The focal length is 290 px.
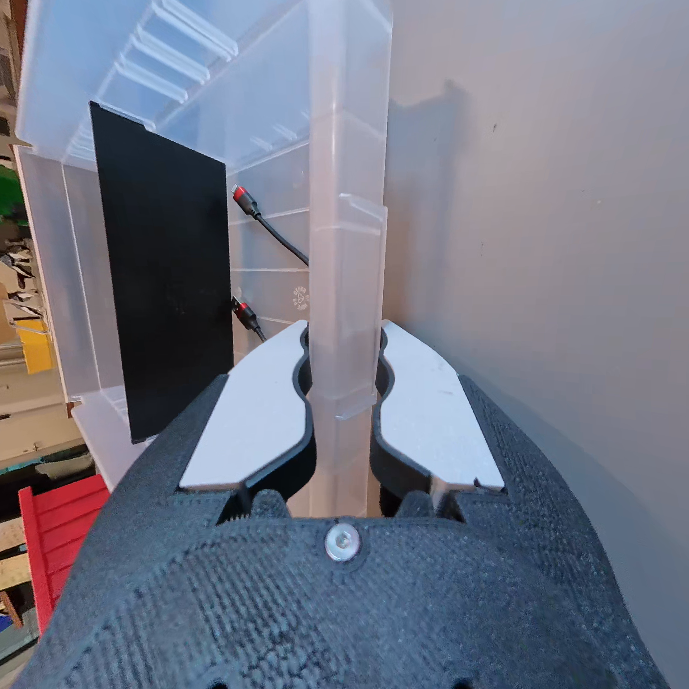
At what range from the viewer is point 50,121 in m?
0.176

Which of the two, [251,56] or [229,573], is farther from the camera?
[251,56]

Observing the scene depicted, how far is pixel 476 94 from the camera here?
106 millimetres

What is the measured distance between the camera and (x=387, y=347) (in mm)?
107

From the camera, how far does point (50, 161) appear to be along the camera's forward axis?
0.225m

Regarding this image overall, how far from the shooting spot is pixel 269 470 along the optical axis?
0.065 meters

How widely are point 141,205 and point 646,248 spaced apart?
0.227 metres

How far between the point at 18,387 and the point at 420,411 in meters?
5.585

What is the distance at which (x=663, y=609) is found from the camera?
3.64 inches

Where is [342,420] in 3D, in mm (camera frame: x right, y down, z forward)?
(-1, 30, 113)

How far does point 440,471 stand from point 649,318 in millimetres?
80

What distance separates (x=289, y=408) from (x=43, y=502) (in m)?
0.621

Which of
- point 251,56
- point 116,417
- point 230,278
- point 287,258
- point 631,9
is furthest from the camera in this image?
point 116,417

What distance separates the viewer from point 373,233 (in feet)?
0.353

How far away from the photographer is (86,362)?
0.270 m

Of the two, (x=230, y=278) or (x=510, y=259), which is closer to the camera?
(x=510, y=259)

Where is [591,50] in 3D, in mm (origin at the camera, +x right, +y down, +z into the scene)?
(73, -87, 85)
